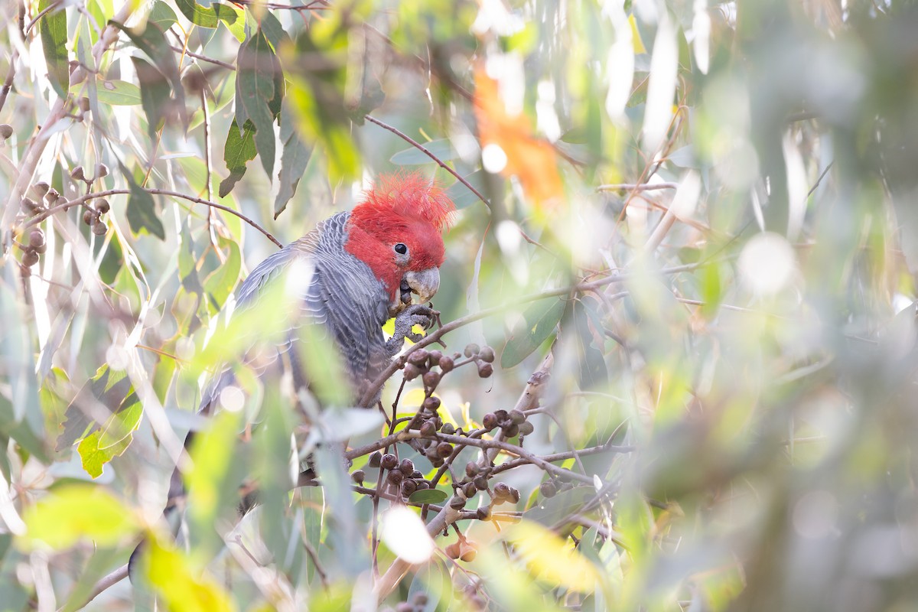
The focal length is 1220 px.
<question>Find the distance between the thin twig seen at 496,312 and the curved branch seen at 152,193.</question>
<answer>229 mm</answer>
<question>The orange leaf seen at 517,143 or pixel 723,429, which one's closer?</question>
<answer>pixel 723,429</answer>
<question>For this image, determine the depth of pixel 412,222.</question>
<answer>980 mm</answer>
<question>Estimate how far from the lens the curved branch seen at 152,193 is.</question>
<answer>728 mm</answer>
